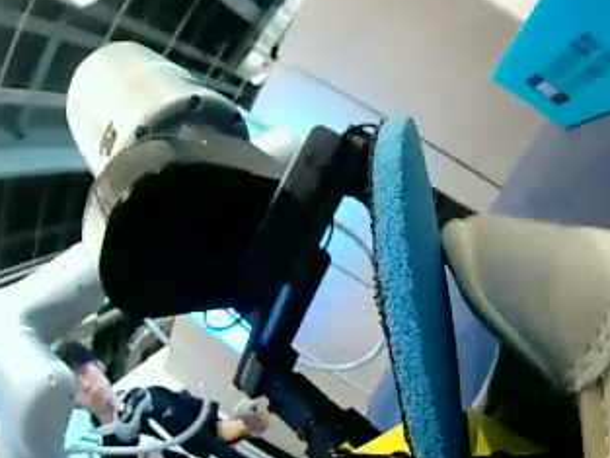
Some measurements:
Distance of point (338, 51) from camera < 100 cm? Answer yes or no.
No
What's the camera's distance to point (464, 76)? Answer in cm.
About 155.9 cm
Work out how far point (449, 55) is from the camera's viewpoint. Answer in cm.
About 154.0 cm
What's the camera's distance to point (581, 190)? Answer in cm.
About 33.0 cm
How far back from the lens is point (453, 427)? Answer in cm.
About 6.4 cm
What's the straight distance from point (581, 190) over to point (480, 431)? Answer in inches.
About 13.5 in
